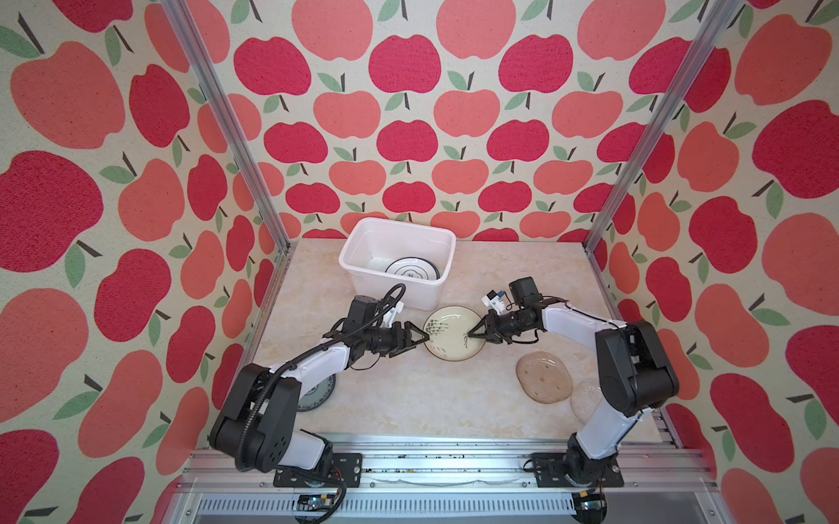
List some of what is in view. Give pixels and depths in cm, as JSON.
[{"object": "brown glass plate", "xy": [543, 376], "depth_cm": 90.8}]
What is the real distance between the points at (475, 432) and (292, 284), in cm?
75.7
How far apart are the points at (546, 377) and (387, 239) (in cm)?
64.2
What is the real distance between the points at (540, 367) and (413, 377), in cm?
36.8
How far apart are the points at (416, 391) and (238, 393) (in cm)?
52.1
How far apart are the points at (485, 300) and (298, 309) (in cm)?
60.3
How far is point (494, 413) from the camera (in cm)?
84.4
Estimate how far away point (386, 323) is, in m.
0.81
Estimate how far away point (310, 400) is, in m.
0.86
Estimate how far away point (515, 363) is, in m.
0.93
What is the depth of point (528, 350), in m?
0.95
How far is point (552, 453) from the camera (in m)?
0.77
